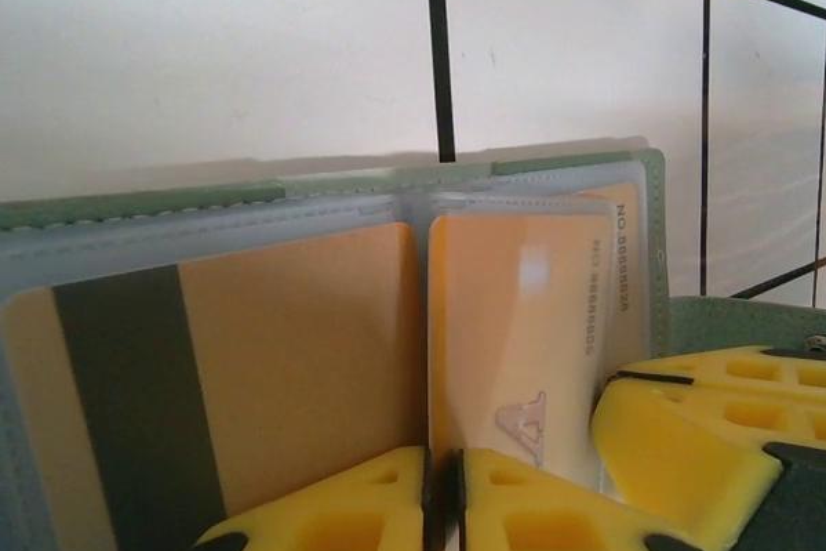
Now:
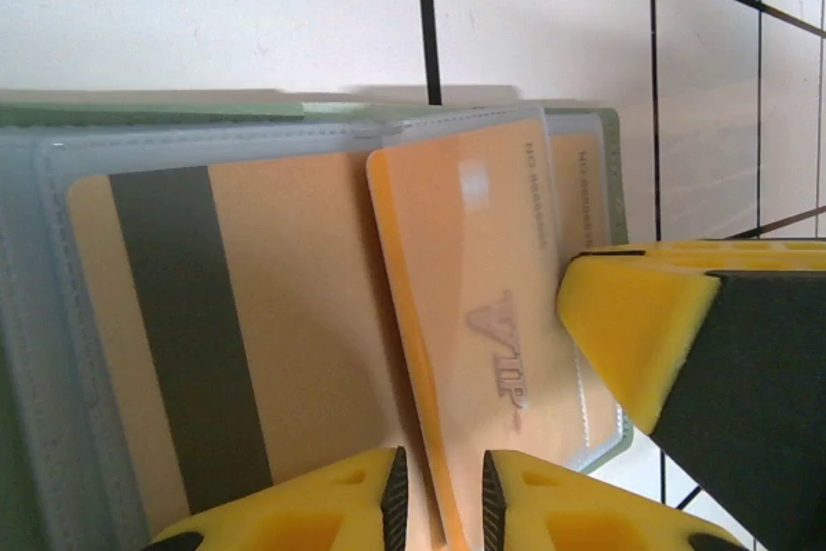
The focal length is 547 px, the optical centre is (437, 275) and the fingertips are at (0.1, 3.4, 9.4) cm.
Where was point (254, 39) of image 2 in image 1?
[229, 104]
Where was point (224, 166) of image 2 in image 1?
[198, 262]
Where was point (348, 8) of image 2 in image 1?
[343, 58]
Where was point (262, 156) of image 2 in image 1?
[243, 244]
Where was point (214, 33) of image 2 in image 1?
[179, 103]
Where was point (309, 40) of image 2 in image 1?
[296, 99]
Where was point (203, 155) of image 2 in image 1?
[174, 252]
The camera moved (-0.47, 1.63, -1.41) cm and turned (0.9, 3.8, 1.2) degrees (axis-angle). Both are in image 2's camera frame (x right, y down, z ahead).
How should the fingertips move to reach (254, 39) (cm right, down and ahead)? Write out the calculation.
Match in image 1: (229, 104)
Lens distortion: small
Without the rotation = (229, 104) rotated by (-0.9, -3.8, -1.2) degrees = (184, 114)
Parallax in y = 114 - 39 = 75 px
Pixels from centre = 114 - 275 = -161 px
Depth = (focal length * move down - pixels from centre * move ahead) / parallax = (547 * 1.63 - (-161) * (-1.41)) / 75 = (891.61 - 227.01) / 75 = 664.6 / 75 = 8.9 cm
Right of the camera = (x - centre x) * depth / focal length = (254 - 437) * 8.9 / 547 = -3.0 cm
Down from the camera = (y - centre y) * depth / focal length = (39 - 275) * 8.9 / 547 = -3.8 cm
From the fingertips = (right, down, depth) - fingertips = (-3.0, -3.8, 8.9) - (0.1, 3.4, 9.4) = (-3.1, -7.2, -0.5) cm
If I closed now, would that point be between the fingertips? no
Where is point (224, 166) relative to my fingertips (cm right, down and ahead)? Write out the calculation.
Match in image 1: (198, 262)
Lens distortion: small
Without the rotation = (198, 262) rotated by (-0.9, -3.8, -1.2) degrees = (153, 276)
Parallax in y = 276 - 166 = 110 px
Pixels from centre = 276 - 275 = 1 px
Depth = (focal length * move down - pixels from centre * move ahead) / parallax = (547 * 1.63 - 1 * (-1.41)) / 110 = (891.61 - (-1.41)) / 110 = 893.02 / 110 = 8.1 cm
Right of the camera = (x - centre x) * depth / focal length = (224 - 437) * 8.1 / 547 = -3.2 cm
Down from the camera = (y - centre y) * depth / focal length = (166 - 275) * 8.1 / 547 = -1.6 cm
From the fingertips = (right, down, depth) - fingertips = (-3.2, -1.6, 8.1) - (0.1, 3.4, 9.4) = (-3.3, -5.0, -1.3) cm
If I closed now, would that point be between the fingertips? no
